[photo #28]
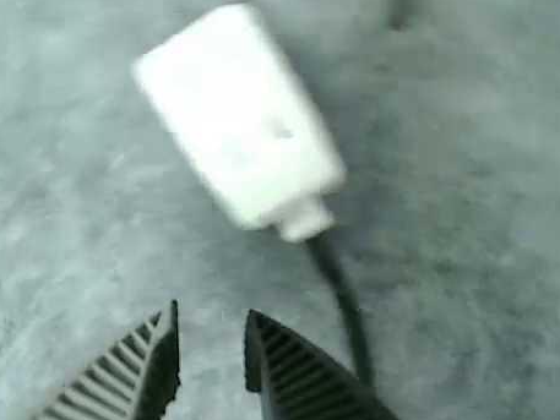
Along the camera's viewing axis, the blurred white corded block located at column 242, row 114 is 4.7 inches out.
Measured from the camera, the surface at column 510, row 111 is 5.4 inches away.
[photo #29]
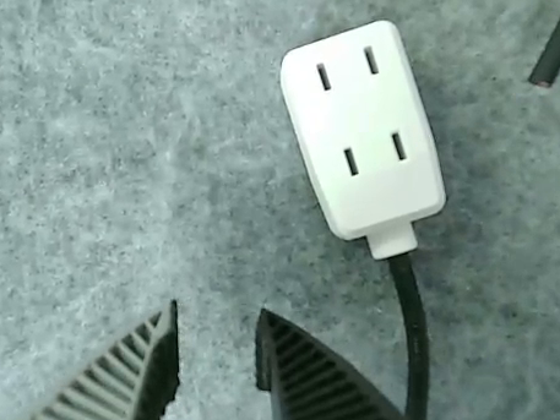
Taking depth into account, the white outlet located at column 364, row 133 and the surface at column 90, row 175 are 2.7 inches apart.
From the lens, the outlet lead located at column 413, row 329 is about 5.3 inches away.
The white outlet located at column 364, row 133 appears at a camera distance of 4.9 inches.
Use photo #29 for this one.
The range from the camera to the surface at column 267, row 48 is 5.6 inches.
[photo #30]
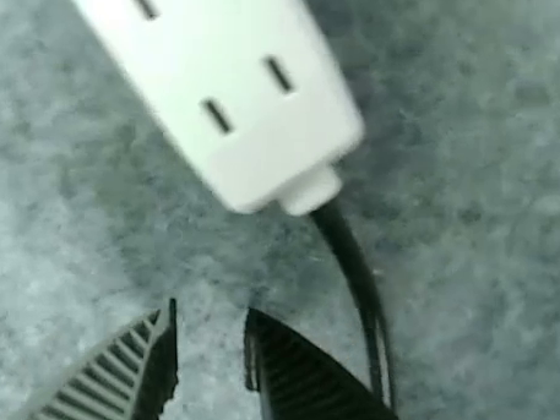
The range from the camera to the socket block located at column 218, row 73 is 3.3 inches.
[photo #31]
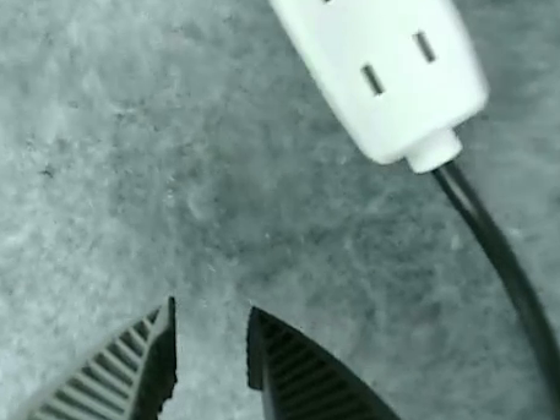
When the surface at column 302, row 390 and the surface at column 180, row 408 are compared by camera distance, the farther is the surface at column 180, row 408.
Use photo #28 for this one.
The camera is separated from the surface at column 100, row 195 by 5.4 inches.
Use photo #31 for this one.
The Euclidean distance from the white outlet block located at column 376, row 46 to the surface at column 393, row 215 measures 1.5 inches.
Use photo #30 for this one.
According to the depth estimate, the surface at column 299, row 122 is 3.4 inches from the camera.
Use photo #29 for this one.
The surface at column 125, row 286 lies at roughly 5.5 inches from the camera.
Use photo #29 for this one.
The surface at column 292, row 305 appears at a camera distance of 5.6 inches.
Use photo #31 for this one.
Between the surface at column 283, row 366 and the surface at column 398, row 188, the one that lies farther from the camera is the surface at column 398, row 188.
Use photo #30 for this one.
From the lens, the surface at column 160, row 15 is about 3.1 inches away.
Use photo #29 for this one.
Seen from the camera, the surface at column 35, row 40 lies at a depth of 5.6 inches.
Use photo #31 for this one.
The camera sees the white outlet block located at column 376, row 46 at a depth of 4.2 inches.
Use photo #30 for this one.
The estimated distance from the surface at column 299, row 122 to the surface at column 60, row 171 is 1.9 inches.
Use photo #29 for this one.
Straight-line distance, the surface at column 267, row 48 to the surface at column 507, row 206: 2.8 inches.
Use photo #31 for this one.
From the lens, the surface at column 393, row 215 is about 5.0 inches away.
